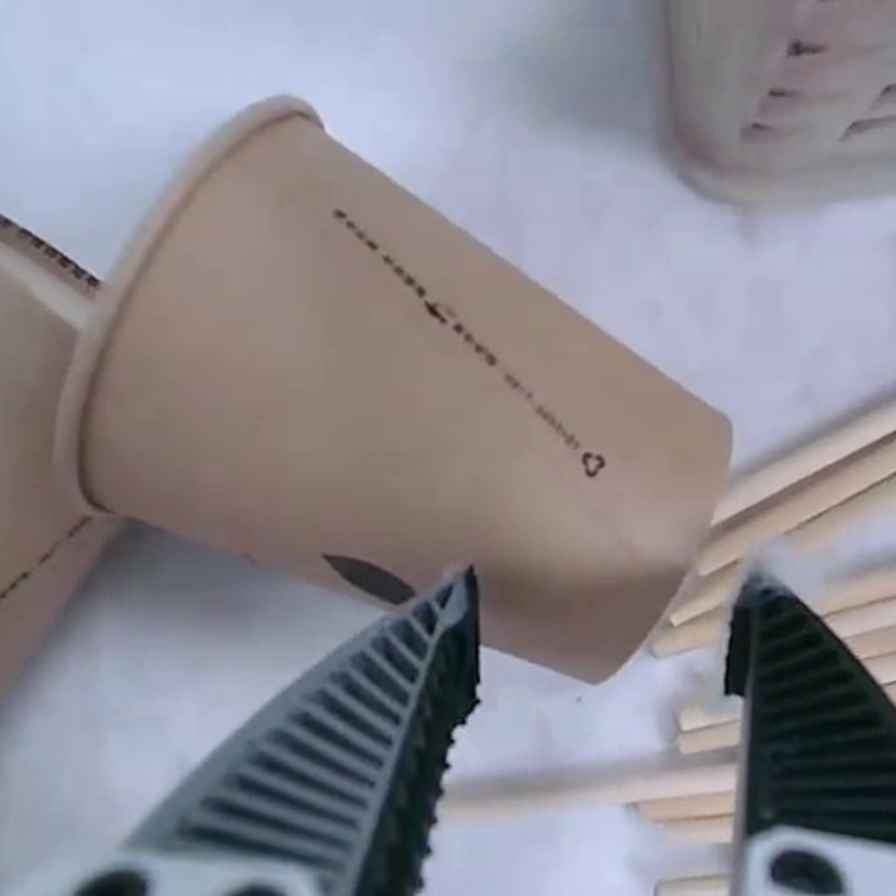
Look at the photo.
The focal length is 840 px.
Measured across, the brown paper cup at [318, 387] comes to 6 centimetres.
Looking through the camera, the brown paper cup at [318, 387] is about 12 centimetres away.
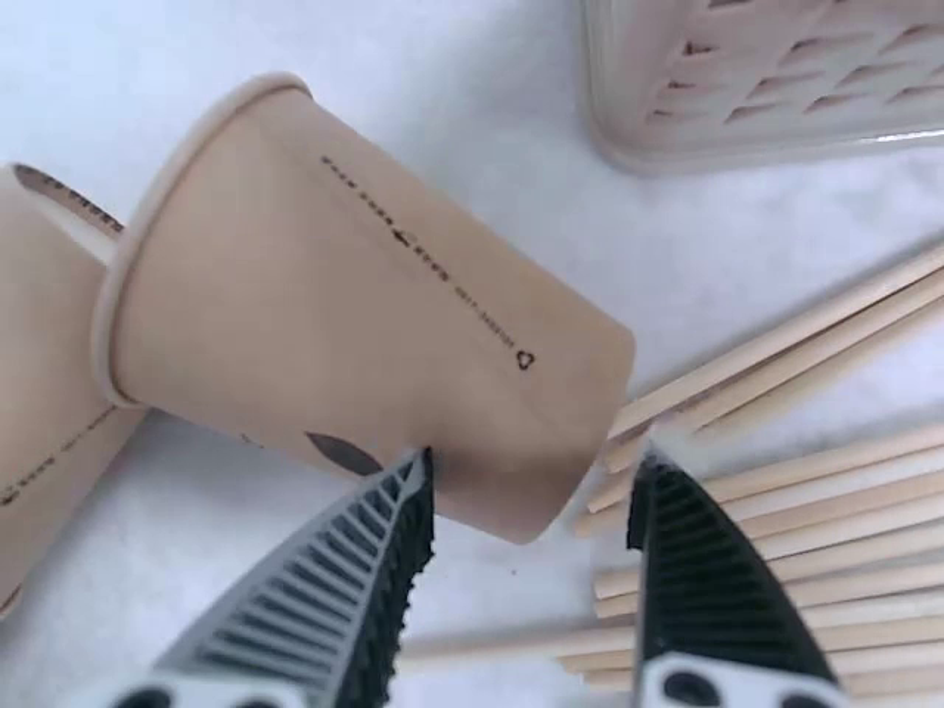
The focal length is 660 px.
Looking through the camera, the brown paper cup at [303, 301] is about 11 centimetres away.
